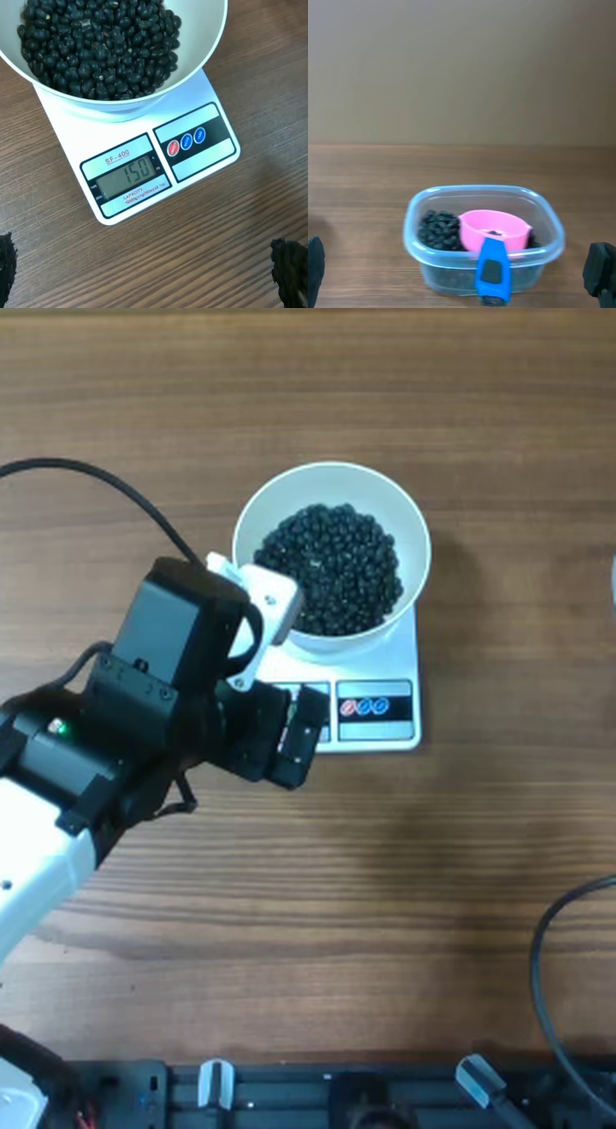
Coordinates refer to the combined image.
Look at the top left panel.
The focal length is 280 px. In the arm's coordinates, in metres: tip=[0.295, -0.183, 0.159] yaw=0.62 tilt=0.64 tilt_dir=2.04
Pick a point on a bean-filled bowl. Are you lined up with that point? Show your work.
Bean-filled bowl: at (205, 51)
Where the gripper would land if it went straight down: (128, 220)
Gap right in the picture ≈ 0.047 m
Gap up in the picture ≈ 0.123 m
Picture right, in the arm's axes = (cos(yaw), sin(yaw)) = (cos(0.62), sin(0.62)) = (0.814, 0.581)
Picture up, in the arm's axes = (-sin(yaw), cos(yaw)) = (-0.581, 0.814)
Move = gap right × picture right + gap up × picture up = 0.047 × (0.814, 0.581) + 0.123 × (-0.581, 0.814) = (-0.033, 0.127) m
Goal = tip + move = (0.295, -0.183) + (-0.033, 0.127) = (0.262, -0.056) m
Length of the move = √((-0.033)² + 0.127²) = 0.131 m
Lined up (within 0.02 m)? 0.131 ≥ 0.02, so no
